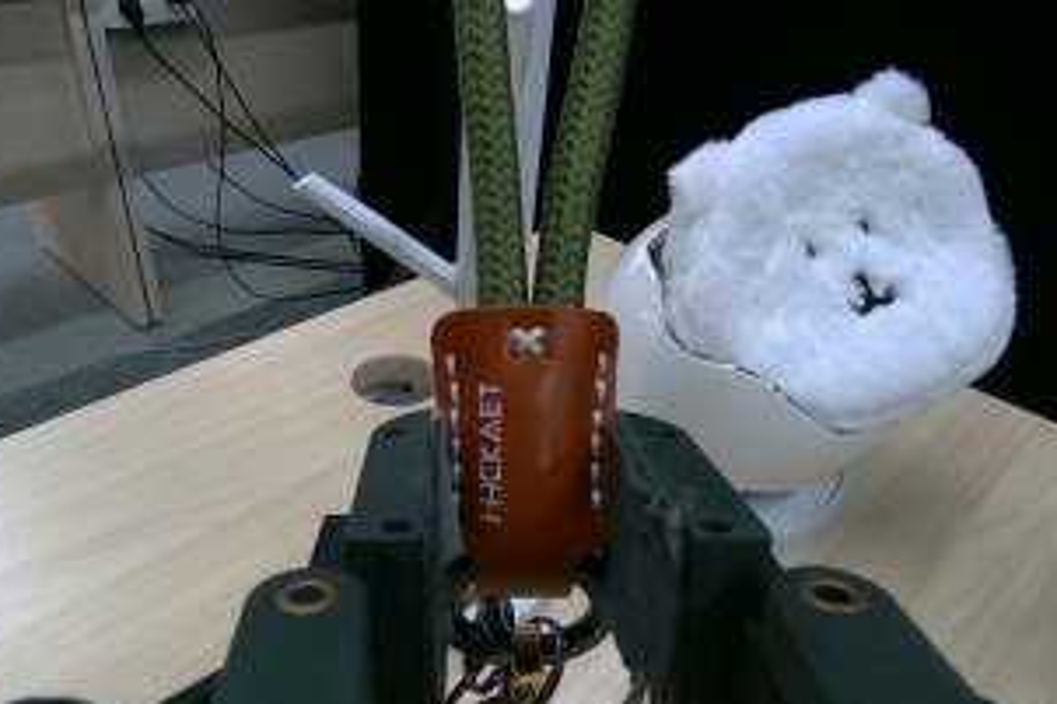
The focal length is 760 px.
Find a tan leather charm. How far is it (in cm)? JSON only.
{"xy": [523, 359], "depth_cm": 8.6}
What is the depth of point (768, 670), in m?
0.069
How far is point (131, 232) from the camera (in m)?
1.496
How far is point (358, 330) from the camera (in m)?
0.455
